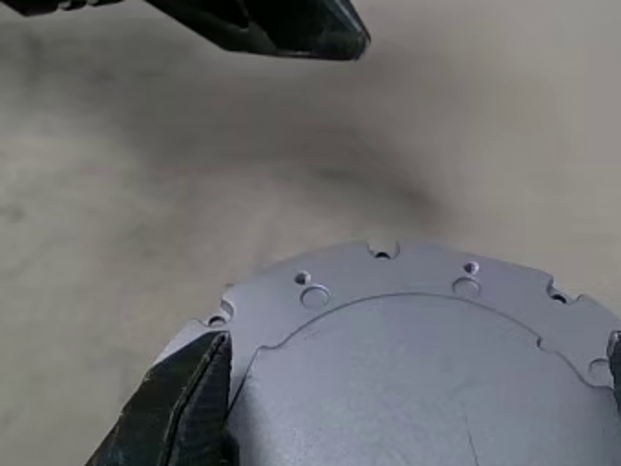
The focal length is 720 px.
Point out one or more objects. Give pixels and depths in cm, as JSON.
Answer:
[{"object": "lid", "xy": [424, 454], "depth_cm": 9.2}]

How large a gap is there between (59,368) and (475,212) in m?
0.115

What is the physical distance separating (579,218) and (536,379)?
0.359ft

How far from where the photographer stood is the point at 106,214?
208 millimetres

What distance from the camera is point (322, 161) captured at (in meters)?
0.219

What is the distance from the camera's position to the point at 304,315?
111mm

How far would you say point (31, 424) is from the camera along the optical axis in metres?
0.157

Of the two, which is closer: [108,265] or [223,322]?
[223,322]

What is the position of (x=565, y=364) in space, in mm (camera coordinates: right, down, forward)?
(37, 19, 102)

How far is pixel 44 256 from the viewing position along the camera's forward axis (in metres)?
0.196

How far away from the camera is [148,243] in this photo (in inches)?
7.82

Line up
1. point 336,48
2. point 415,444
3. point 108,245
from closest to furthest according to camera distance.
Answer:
point 415,444
point 336,48
point 108,245

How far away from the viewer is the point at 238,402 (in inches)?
3.95

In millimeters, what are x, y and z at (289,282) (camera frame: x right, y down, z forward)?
(-3, 8, 117)

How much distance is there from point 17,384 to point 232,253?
62 millimetres

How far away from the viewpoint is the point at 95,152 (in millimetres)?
227

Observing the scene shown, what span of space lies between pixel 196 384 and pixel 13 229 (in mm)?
135

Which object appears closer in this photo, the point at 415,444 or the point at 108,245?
the point at 415,444
